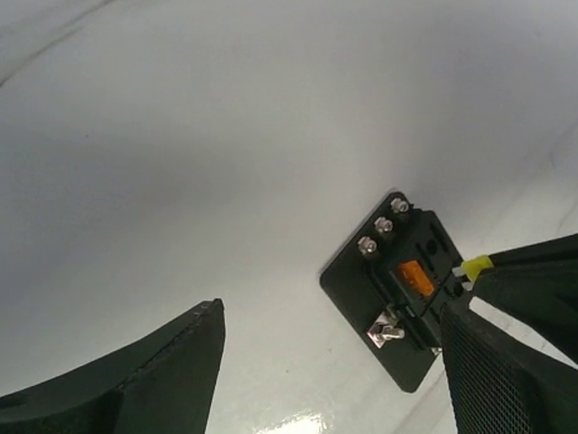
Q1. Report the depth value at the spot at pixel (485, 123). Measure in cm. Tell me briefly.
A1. Along the camera's viewing axis, the spot at pixel (485, 123) is 31.1 centimetres out.

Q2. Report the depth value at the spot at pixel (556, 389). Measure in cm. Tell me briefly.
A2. Along the camera's viewing axis, the spot at pixel (556, 389) is 7.5 centimetres out.

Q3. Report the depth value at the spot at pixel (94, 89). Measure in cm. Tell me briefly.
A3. Along the camera's viewing axis, the spot at pixel (94, 89) is 18.7 centimetres out.

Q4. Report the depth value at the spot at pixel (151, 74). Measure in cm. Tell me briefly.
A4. Along the camera's viewing axis, the spot at pixel (151, 74) is 19.9 centimetres out.

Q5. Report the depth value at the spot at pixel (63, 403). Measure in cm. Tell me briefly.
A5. Along the camera's viewing axis, the spot at pixel (63, 403) is 7.4 centimetres out.

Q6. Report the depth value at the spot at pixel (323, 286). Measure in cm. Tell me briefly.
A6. Along the camera's viewing axis, the spot at pixel (323, 286) is 23.0 centimetres out.

